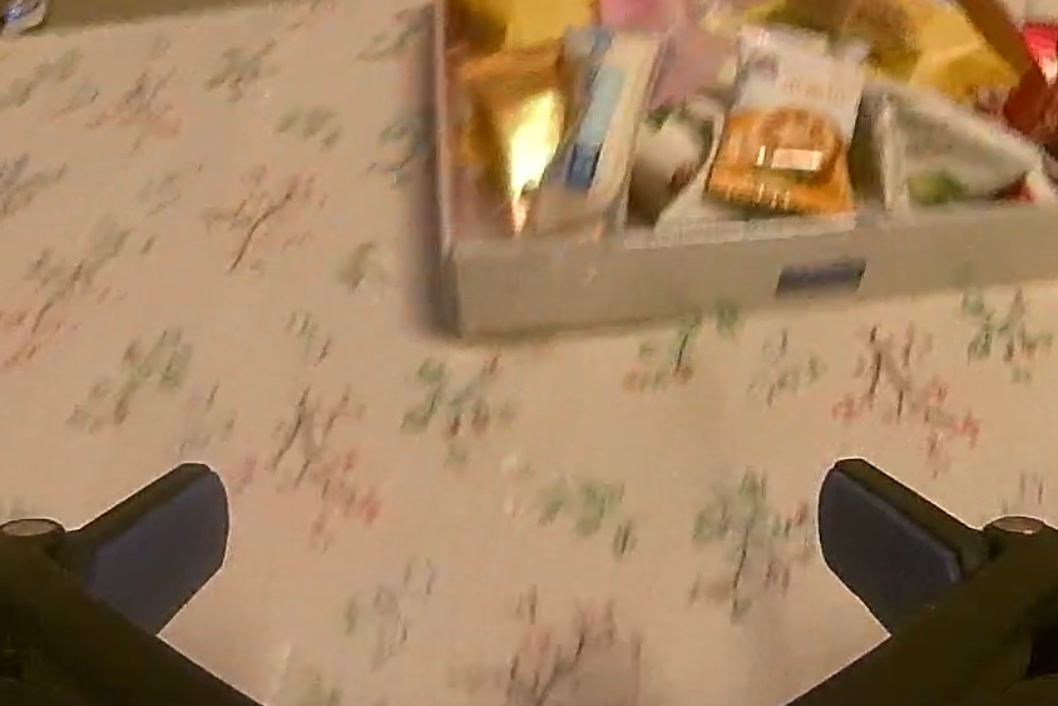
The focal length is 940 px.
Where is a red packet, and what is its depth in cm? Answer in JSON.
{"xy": [1057, 90], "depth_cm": 30.7}
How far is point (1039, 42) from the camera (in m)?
0.30
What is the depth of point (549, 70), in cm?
34.8
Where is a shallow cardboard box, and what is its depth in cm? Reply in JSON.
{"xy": [776, 275], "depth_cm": 30.7}
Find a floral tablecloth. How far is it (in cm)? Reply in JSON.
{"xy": [172, 282], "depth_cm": 35.0}
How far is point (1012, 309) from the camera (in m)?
0.32
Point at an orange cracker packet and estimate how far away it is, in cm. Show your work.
Position in the image: (780, 161)
Endpoints: (730, 111), (850, 139)
Span in pixels = sqrt((850 - 730)^2 + (139 - 111)^2) = 123 px
Physical span: about 4.2 cm
Distance = focal length * physical span / span in pixels = 940 * 4.2 / 123 = 32.1 cm
